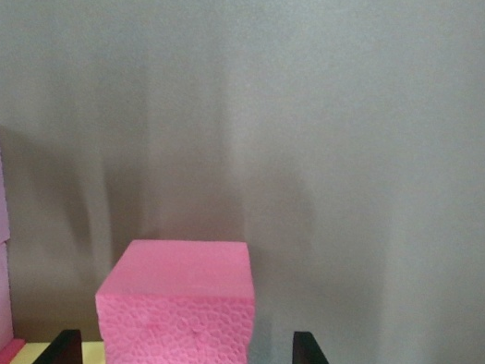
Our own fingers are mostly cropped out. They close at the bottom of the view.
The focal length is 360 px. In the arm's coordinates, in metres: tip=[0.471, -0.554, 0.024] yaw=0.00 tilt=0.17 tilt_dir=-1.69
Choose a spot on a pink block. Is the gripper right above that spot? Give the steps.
Pink block: at (174, 333)
Going straight down, the gripper lands at: (187, 351)
Error right in the picture ≈ -0.002 m
Error up in the picture ≈ 0.027 m
Picture right, in the arm's axes = (cos(yaw), sin(yaw)) = (cos(0.00), sin(0.00)) = (1.000, 0.000)
Picture up, in the arm's axes = (-sin(yaw), cos(yaw)) = (0.000, 1.000)
Move = error right × picture right + error up × picture up = -0.002 × (1.000, 0.000) + 0.027 × (0.000, 1.000) = (-0.002, 0.027) m
New position = tip + move = (0.471, -0.554) + (-0.002, 0.027) = (0.469, -0.527) m
Length of the move = √((-0.002)² + 0.027²) = 0.027 m
Lined up (within 0.02 m)? 0.027 ≥ 0.02, so no
